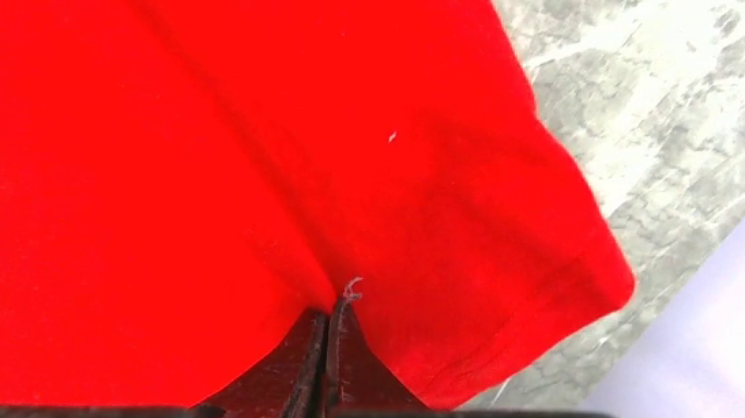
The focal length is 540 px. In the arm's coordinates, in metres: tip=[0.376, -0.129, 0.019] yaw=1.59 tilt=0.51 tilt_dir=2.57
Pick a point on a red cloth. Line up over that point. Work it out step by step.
Red cloth: at (176, 131)
Spot straight below the gripper: (326, 309)
Gap right in the image: about -0.033 m
Gap up in the image: about 0.053 m
Image right, in the arm's axes = (cos(yaw), sin(yaw)) = (cos(1.59), sin(1.59)) = (-0.019, 1.000)
Image up, in the arm's axes = (-sin(yaw), cos(yaw)) = (-1.000, -0.019)
Move = gap right * image right + gap up * image up = -0.033 * (-0.019, 1.000) + 0.053 * (-1.000, -0.019) = (-0.052, -0.034) m
New position = tip + move = (0.376, -0.129) + (-0.052, -0.034) = (0.324, -0.163) m
Length of the move = sqrt((-0.052)^2 + (-0.034)^2) = 0.062 m
Lined up before moving (within 0.02 m)? 0.062 >= 0.02, so no
